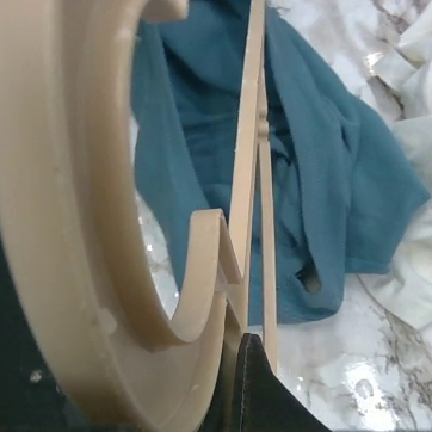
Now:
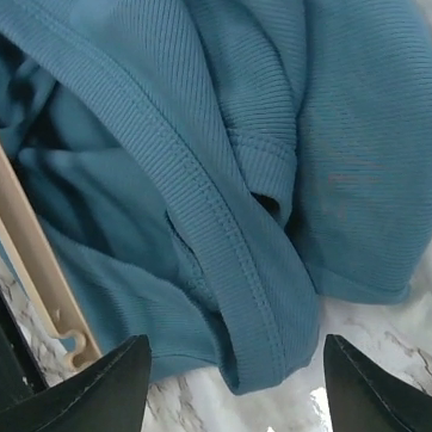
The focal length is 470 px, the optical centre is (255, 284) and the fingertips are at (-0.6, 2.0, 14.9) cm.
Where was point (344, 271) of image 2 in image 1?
[360, 255]
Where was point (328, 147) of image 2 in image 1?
[360, 193]
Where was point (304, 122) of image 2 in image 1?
[350, 181]
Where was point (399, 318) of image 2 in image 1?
[379, 292]
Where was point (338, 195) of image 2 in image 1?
[363, 214]
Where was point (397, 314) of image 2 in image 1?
[378, 290]
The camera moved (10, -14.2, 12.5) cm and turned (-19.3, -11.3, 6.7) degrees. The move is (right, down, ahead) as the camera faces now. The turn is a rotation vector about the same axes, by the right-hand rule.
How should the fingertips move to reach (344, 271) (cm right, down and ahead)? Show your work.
Match in image 1: (360, 255)
Lens distortion: small
Without the rotation = (360, 255) rotated by (19.3, 11.3, -6.7) degrees = (464, 57)
Disparity in y = 57 - 271 = -214 px
Pixels from centre = 57 - 284 = -227 px
Depth = (focal length * move down - pixels from centre * move ahead) / disparity = (470 * (-14.2) - (-227) * 12.5) / (-214) = (-6674 - (-2837.5)) / (-214) = -3836.5 / (-214) = 17.9 cm
Right of the camera = (x - centre x) * depth / focal length = (344 - 255) * 17.9 / 470 = 3.4 cm
Down from the camera = (y - centre y) * depth / focal length = (271 - 284) * 17.9 / 470 = -0.5 cm
From the fingertips = (right, down, depth) - fingertips = (3.4, -0.5, 17.9) - (-0.6, 2.0, 14.9) = (4.0, -2.5, 3.0) cm
Between the fingers? no
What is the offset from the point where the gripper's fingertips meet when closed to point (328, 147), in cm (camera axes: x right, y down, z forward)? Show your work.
Match in image 1: (360, 193)
Lens distortion: small
Without the rotation = (360, 193) rotated by (19.3, 11.3, -6.7) degrees = (463, -26)
Disparity in y = -26 - 147 = -173 px
Pixels from centre = -26 - 284 = -310 px
Depth = (focal length * move down - pixels from centre * move ahead) / disparity = (470 * (-14.2) - (-310) * 12.5) / (-173) = (-6674 - (-3875)) / (-173) = -2799 / (-173) = 16.2 cm
Right of the camera = (x - centre x) * depth / focal length = (328 - 255) * 16.2 / 470 = 2.5 cm
Down from the camera = (y - centre y) * depth / focal length = (147 - 284) * 16.2 / 470 = -4.7 cm
From the fingertips = (right, down, depth) - fingertips = (2.5, -4.7, 16.2) - (-0.6, 2.0, 14.9) = (3.1, -6.7, 1.3) cm
Between the fingers? no
